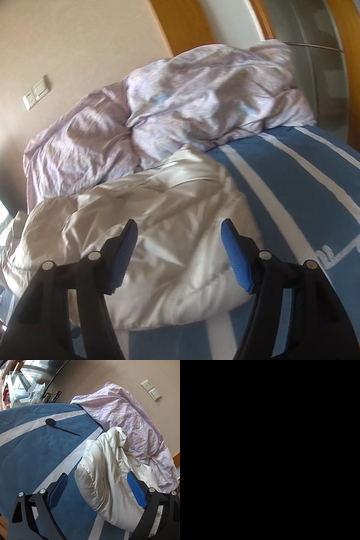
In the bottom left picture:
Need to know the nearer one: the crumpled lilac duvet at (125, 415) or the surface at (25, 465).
Pretty sure it's the surface at (25, 465).

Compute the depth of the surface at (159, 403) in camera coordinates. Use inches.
Roughly 16.4 inches from the viewpoint.

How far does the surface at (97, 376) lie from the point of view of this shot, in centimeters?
About 50.7 centimeters from the camera.

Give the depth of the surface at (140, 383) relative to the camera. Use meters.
Looks like 0.412 meters.

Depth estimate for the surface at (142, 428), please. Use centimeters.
I'd say 43.3 centimeters.

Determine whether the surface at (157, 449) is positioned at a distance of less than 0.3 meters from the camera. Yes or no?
no

